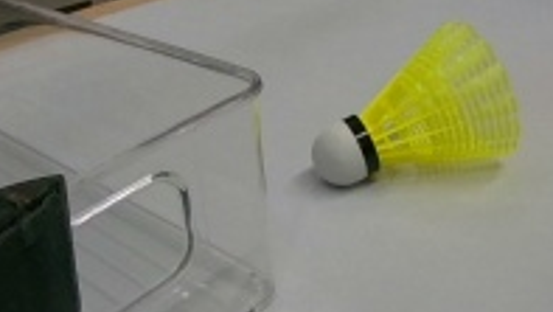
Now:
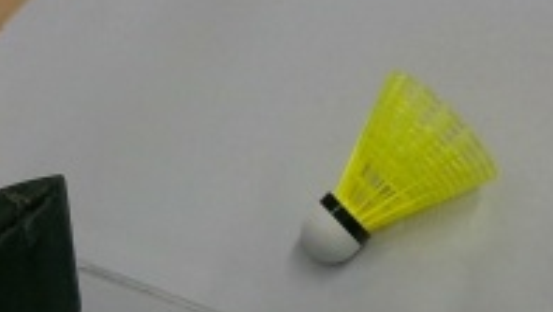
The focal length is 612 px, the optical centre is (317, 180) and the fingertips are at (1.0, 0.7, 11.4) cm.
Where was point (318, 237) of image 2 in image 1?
[329, 155]
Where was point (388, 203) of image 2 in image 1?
[409, 142]
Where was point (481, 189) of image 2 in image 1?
[504, 167]
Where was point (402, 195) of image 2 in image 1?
[426, 138]
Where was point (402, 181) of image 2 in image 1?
[431, 123]
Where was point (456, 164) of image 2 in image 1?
[488, 123]
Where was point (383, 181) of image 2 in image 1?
[412, 117]
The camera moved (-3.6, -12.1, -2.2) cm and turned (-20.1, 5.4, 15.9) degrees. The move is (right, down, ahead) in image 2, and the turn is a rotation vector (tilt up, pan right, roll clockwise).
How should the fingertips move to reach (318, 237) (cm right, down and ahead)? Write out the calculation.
Match in image 1: (329, 155)
Lens distortion: small
Corrected for the turn = (329, 155) rotated by (20.1, -5.4, -15.9) degrees = (230, -65)
Disparity in y = -65 − 237 = -302 px
Pixels from centre = -65 − 180 = -245 px
Depth = (focal length × move down − pixels from centre × move ahead) / disparity = (612 × (-12.1) − (-245) × (-2.2)) / (-302) = (-7405.2 − 539) / (-302) = -7944.2 / (-302) = 26.3 cm
Right of the camera = (x − centre x) × depth / focal length = (318 − 317) × 26.3 / 612 = 0.0 cm
Down from the camera = (y − centre y) × depth / focal length = (237 − 180) × 26.3 / 612 = 2.4 cm
From the fingertips = (right, down, depth) − fingertips = (0.0, 2.4, 26.3) − (1.0, 0.7, 11.4) = (-1.0, 1.7, 14.9) cm
Between the fingers? no
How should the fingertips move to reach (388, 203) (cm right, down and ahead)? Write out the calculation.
Match in image 1: (409, 142)
Lens distortion: small
Corrected for the turn = (409, 142) rotated by (20.1, -5.4, -15.9) degrees = (310, -102)
Disparity in y = -102 − 203 = -305 px
Pixels from centre = -102 − 180 = -282 px
Depth = (focal length × move down − pixels from centre × move ahead) / disparity = (612 × (-12.1) − (-282) × (-2.2)) / (-305) = (-7405.2 − 620.4) / (-305) = -8025.6 / (-305) = 26.3 cm
Right of the camera = (x − centre x) × depth / focal length = (388 − 317) × 26.3 / 612 = 3.1 cm
Down from the camera = (y − centre y) × depth / focal length = (203 − 180) × 26.3 / 612 = 1.0 cm
From the fingertips = (right, down, depth) − fingertips = (3.1, 1.0, 26.3) − (1.0, 0.7, 11.4) = (2.1, 0.3, 14.9) cm
Between the fingers? no
